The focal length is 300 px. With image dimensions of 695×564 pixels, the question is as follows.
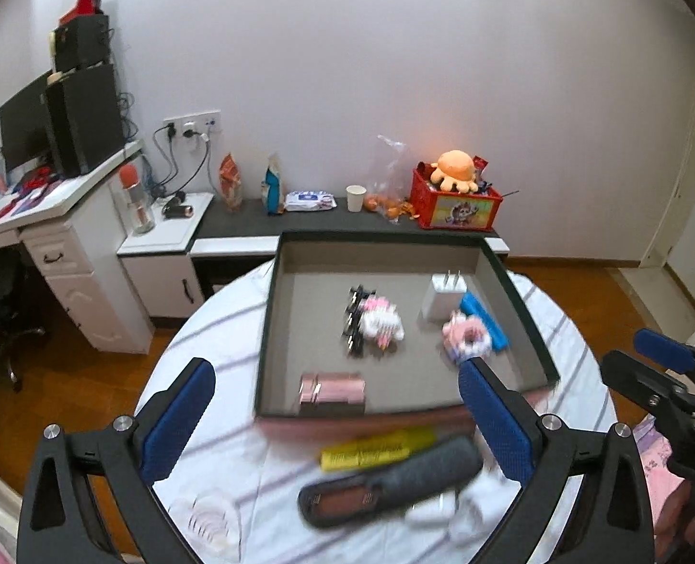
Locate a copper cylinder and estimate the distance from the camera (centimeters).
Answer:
(332, 389), 22.5 centimeters

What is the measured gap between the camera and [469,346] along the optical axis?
28.6cm

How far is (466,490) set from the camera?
0.199 meters

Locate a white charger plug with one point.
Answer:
[445,293]

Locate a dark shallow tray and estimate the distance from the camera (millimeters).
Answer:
(265, 343), 248 millimeters

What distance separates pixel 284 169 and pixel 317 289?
893 millimetres

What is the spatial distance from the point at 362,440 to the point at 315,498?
6.6cm

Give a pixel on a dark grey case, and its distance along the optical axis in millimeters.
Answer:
(389,487), 187 millimeters

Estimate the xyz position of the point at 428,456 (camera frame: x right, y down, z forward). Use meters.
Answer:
(0.067, 0.142, 0.204)

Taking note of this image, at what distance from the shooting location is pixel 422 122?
101.4 centimetres

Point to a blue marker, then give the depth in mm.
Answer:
(485,319), 329 mm

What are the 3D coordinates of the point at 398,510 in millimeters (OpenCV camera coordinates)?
(44, 188, 187)

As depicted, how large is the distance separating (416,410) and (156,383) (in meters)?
0.256

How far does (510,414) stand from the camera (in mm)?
73

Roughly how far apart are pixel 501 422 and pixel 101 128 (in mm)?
1219

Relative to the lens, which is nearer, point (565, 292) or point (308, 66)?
point (308, 66)

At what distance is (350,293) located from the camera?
1.166 ft

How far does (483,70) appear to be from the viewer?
0.861m

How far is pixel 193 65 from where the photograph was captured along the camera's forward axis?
0.752 meters

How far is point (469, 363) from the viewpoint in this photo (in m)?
0.104

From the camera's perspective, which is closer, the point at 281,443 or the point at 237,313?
the point at 281,443

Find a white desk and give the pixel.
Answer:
[54,228]

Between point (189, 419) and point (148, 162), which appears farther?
point (148, 162)
